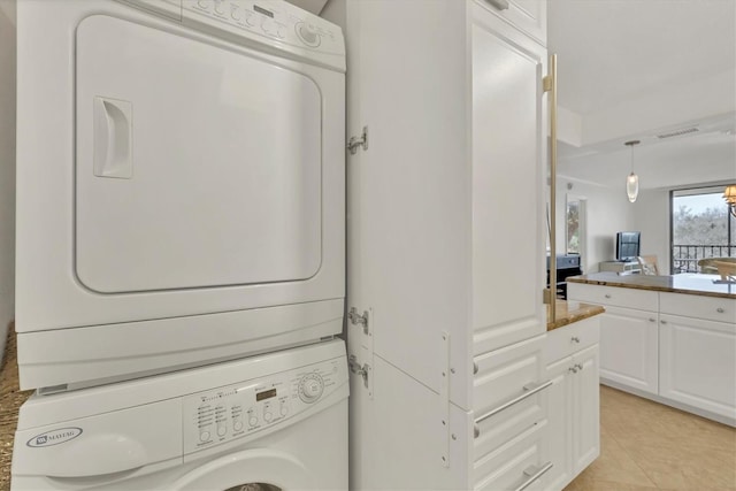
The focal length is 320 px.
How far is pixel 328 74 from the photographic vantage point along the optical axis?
3.61 feet

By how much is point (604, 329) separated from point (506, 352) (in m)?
2.40

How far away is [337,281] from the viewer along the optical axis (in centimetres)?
112

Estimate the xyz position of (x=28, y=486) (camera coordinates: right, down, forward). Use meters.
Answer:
(-0.71, 0.50, 0.67)

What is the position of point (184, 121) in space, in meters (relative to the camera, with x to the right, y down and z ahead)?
(-0.48, -0.33, 0.85)

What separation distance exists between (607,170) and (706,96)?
3.12m

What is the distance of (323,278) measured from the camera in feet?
3.55

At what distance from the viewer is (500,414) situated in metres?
0.99

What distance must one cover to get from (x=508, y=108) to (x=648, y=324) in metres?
2.54

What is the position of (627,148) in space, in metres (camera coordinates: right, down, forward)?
(2.99, -1.11, 3.70)

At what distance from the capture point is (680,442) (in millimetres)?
2092

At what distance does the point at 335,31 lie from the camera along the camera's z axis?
1.12 meters

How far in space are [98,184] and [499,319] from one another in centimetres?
110

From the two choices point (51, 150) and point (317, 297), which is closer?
point (51, 150)

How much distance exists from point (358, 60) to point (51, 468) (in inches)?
53.5

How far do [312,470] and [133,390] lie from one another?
0.58 meters

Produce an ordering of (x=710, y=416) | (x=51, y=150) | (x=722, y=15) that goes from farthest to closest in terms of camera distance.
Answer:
1. (x=710, y=416)
2. (x=722, y=15)
3. (x=51, y=150)

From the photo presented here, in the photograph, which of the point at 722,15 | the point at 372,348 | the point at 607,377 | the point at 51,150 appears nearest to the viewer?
the point at 51,150

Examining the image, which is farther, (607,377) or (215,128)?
(607,377)

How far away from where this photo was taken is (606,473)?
71.6 inches

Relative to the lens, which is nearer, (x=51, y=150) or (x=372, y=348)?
(x=51, y=150)

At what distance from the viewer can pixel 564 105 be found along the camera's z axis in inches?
124

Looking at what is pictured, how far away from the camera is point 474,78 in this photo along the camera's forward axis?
85 cm
